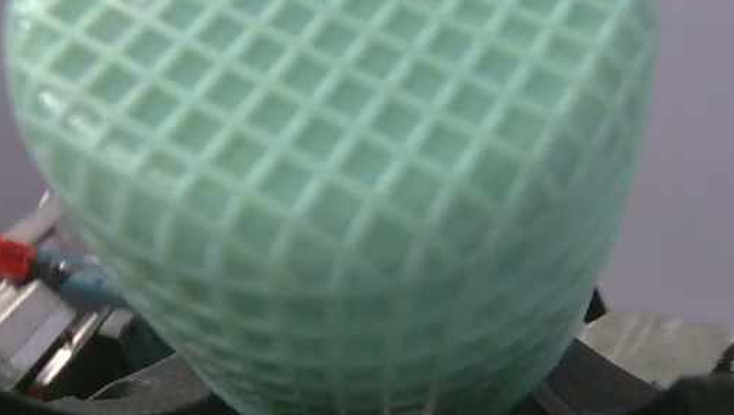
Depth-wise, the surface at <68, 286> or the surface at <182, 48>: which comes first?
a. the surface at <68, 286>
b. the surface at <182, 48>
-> b
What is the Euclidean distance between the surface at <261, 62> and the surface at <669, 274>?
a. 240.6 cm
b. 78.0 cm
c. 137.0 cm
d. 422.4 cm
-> b
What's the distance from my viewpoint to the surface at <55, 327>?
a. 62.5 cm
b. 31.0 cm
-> b
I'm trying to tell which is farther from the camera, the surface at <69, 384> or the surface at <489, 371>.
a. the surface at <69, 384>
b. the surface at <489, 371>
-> a
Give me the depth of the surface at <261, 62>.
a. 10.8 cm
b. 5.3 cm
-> b
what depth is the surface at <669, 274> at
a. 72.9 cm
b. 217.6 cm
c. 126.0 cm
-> a
